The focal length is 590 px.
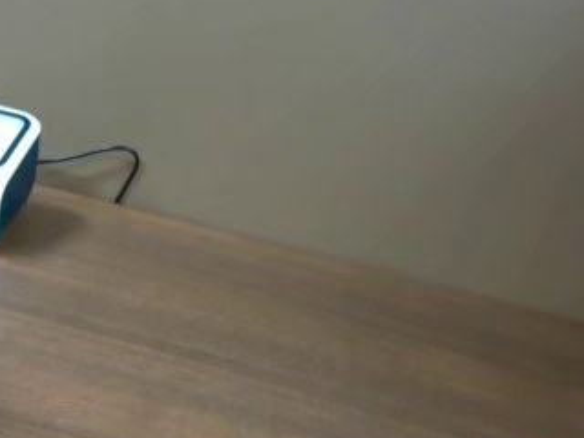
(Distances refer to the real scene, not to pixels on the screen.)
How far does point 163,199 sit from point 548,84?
381 mm

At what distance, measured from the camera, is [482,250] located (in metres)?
0.640

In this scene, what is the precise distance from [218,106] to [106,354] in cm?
28.8

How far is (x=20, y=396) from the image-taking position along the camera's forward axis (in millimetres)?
323

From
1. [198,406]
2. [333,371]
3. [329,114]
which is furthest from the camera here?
[329,114]

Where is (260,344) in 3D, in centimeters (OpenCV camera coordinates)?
(-2.5, 9.6, 44.8)

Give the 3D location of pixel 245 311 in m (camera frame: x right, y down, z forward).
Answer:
(-0.040, 0.077, 0.487)

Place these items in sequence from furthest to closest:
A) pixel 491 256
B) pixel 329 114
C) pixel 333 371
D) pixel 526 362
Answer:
pixel 491 256 → pixel 329 114 → pixel 526 362 → pixel 333 371

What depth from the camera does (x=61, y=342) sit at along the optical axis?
380 mm

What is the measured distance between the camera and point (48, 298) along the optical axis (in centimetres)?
42.2

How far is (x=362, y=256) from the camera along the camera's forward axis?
2.101 feet

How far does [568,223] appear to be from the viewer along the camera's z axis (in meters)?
0.630

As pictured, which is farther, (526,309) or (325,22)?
(526,309)

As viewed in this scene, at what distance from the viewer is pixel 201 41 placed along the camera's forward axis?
0.560 meters

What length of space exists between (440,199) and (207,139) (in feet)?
0.792

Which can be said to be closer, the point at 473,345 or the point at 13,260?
the point at 13,260

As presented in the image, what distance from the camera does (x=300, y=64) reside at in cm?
56.9

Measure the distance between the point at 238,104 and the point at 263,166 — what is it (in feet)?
0.219

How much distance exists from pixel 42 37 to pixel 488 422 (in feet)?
1.683

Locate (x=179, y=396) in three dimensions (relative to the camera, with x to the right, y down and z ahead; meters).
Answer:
(-0.072, 0.114, 0.366)

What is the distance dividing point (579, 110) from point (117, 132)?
438 mm

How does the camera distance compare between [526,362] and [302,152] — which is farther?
[302,152]

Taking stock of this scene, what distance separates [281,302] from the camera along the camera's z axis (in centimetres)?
51.8
